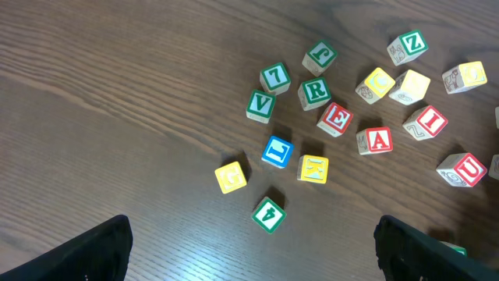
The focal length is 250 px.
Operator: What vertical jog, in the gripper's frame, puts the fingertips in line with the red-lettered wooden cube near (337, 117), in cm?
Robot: 3.8 down
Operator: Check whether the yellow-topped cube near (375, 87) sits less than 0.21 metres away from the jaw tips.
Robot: no
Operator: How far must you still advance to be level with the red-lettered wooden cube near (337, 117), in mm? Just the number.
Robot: 218
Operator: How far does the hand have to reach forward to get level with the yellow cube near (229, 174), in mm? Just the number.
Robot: 179
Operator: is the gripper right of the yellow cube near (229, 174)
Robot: yes
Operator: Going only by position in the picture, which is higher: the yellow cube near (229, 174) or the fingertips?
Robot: the yellow cube near (229, 174)
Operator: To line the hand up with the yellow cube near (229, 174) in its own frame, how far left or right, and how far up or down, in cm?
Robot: 2.5 left / 9.4 down
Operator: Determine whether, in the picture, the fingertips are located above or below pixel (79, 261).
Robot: above
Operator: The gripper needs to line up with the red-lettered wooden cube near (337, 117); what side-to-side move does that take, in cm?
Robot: 10.5 right
